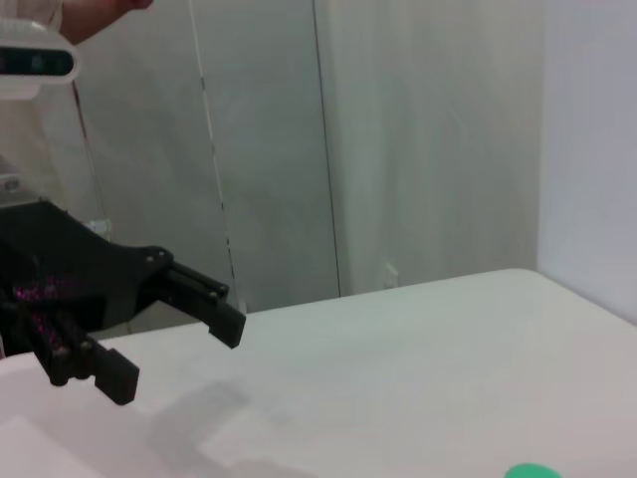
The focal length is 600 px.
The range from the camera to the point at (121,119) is 1.57 meters.
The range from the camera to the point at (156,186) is 1.64 meters.
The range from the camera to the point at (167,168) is 1.63 meters.
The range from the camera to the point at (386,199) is 1.41 meters.
